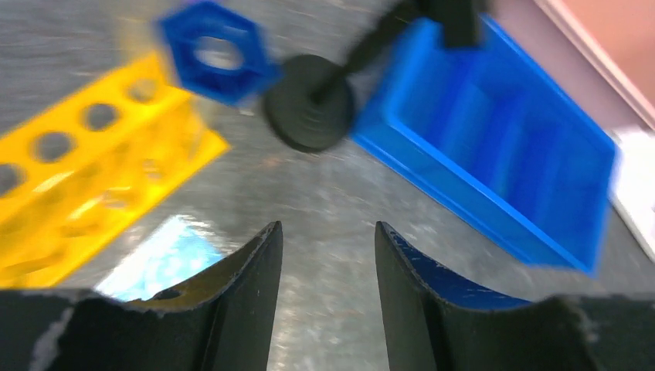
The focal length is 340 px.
To get the yellow holed tube rack seen at x=85, y=170 to the horizontal middle of the wrist-camera image, which way does it need to be moved sideways?
[A] left [B] right
=> [B] right
From the camera's view, to reach the yellow holed tube rack seen at x=85, y=170, which way must the tiny blue funnel travel horizontally?
[A] left [B] right
=> [A] left
Tell me if the tiny blue funnel is up or down from the yellow holed tube rack seen at x=85, y=170 in this photo.
[A] down [B] up
=> [B] up
